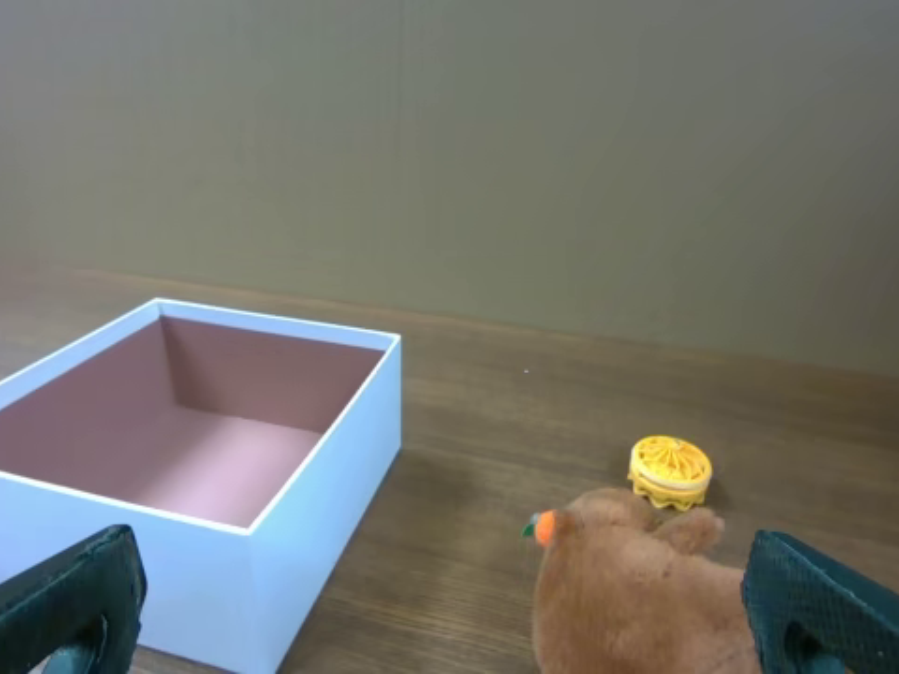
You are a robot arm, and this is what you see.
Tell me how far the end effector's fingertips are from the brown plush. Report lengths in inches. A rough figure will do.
About 7 inches
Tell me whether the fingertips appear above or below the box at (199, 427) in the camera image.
Below
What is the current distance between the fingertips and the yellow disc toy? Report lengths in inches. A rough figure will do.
About 13 inches
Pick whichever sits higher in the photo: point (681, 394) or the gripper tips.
Point (681, 394)
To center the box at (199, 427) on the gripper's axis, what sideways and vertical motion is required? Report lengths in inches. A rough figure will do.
Left by 7 inches, down by 7 inches
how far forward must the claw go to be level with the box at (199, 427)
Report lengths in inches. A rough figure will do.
About 12 inches
